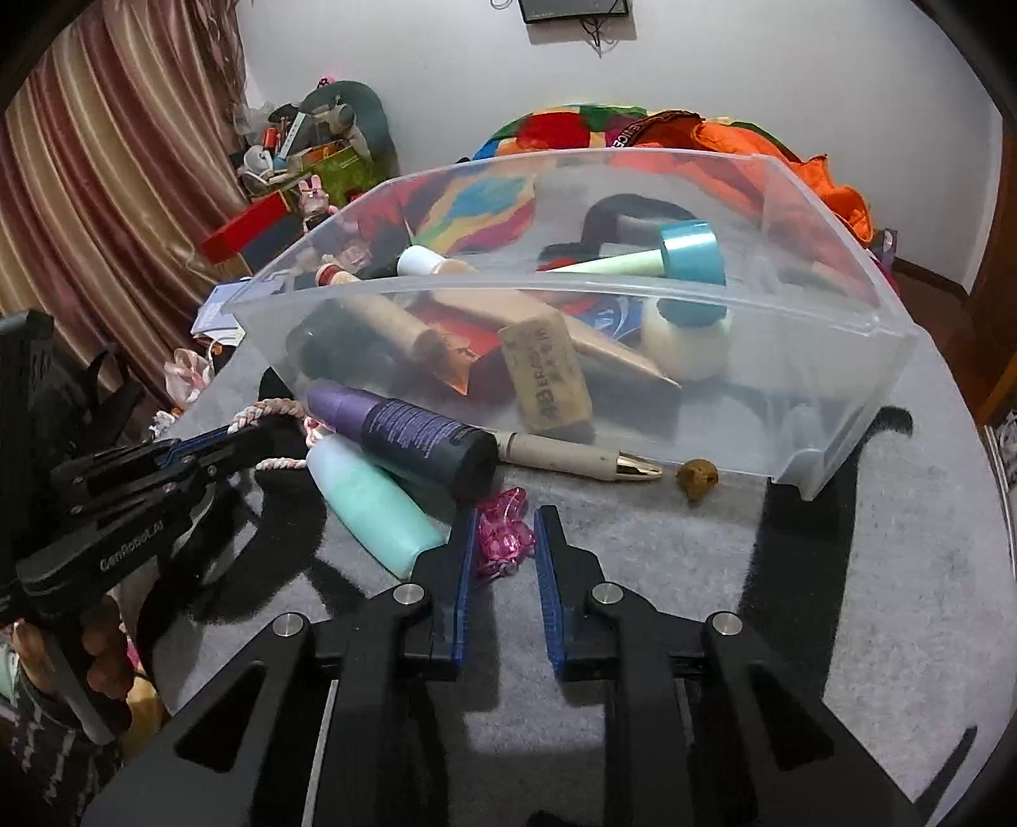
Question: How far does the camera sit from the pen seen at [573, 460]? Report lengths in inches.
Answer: Estimated at 5.2 in.

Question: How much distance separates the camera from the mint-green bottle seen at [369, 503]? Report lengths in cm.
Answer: About 13.0 cm from the camera.

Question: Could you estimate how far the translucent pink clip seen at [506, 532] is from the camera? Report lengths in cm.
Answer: Its depth is about 12.3 cm.

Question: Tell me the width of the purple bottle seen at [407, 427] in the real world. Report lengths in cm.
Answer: Roughly 2.3 cm.

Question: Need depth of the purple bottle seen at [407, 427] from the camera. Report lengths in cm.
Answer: Depth: 12.5 cm.

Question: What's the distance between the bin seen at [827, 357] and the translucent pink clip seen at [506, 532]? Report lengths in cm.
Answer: About 10.7 cm apart.

